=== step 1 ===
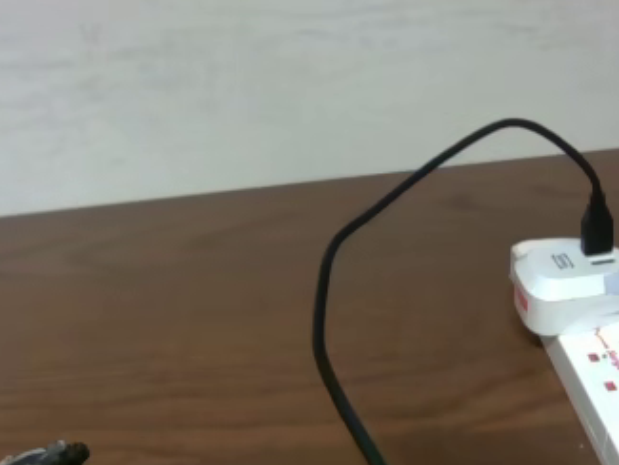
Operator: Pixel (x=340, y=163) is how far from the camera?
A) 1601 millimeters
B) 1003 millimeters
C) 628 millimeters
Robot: C
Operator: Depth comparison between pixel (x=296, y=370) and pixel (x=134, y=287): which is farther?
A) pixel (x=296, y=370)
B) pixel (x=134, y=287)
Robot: B
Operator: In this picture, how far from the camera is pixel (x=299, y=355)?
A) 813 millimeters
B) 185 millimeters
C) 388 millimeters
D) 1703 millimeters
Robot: C
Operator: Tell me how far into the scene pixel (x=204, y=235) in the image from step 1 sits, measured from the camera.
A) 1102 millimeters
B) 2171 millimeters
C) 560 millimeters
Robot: C
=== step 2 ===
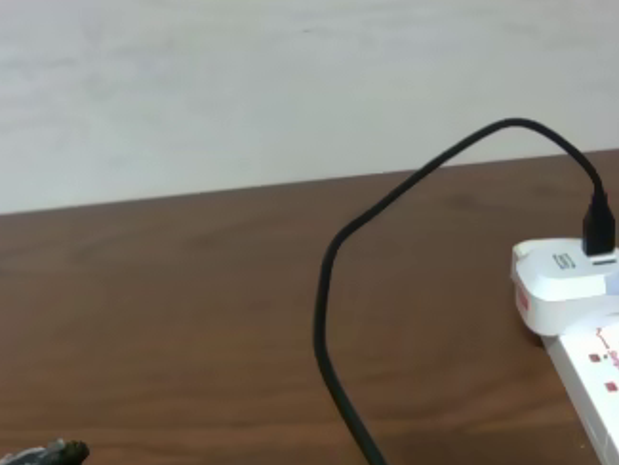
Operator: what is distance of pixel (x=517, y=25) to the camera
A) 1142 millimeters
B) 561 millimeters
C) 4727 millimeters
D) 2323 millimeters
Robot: B
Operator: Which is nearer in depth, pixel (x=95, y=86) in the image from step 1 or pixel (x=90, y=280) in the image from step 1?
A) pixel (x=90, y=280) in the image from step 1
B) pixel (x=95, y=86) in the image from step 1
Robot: A
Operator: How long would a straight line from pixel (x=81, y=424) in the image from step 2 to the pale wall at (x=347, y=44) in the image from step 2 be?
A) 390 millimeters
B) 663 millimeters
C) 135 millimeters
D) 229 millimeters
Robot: A
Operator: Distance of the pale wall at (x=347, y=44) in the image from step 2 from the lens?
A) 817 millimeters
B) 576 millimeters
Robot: B
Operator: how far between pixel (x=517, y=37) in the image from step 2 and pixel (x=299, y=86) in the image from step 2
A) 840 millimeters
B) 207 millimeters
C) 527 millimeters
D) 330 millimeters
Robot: B
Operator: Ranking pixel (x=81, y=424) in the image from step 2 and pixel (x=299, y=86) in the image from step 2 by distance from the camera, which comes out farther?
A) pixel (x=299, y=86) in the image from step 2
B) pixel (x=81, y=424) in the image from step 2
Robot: A
